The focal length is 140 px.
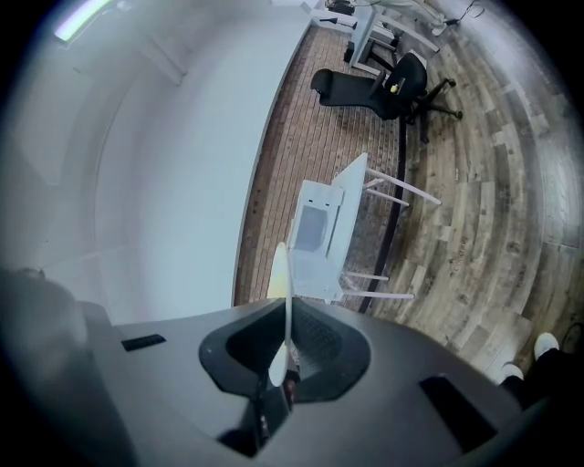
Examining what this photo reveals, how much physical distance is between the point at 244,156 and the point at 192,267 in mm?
1131

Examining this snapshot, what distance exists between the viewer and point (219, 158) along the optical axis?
102.0 cm

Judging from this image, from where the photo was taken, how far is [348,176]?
76.0 cm

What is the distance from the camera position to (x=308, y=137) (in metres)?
1.112

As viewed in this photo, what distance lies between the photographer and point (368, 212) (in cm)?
118.6

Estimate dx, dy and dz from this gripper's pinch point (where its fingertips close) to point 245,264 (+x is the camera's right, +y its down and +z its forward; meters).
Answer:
(-0.452, 0.263, 1.196)

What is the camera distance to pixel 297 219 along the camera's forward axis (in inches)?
32.35

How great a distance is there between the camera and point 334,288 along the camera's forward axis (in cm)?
53.0

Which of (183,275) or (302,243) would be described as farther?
(183,275)

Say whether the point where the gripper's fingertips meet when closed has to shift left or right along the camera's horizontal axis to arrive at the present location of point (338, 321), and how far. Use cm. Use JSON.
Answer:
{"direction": "right", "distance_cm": 3.3}

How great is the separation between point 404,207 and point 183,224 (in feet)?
6.850

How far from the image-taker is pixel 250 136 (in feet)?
3.270

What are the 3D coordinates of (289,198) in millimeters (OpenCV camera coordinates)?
(-17, -307, 1200)

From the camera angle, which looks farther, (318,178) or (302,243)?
(318,178)

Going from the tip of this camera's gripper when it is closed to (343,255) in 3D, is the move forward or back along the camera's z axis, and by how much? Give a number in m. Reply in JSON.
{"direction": "forward", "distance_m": 0.523}

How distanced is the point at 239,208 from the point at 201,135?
818mm

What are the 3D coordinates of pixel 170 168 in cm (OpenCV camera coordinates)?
(-119.5, -63.8, 102.3)

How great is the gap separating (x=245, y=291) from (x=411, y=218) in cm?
175.3

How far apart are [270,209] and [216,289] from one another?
36.70 inches

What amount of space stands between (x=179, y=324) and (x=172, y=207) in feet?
5.029

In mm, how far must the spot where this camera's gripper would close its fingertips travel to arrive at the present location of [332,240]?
773

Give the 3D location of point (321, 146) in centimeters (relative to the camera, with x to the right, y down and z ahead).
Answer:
(27.4, -79.0, 112.2)

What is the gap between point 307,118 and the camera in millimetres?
1083

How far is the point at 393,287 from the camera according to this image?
1.023 metres

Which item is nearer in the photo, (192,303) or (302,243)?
(302,243)
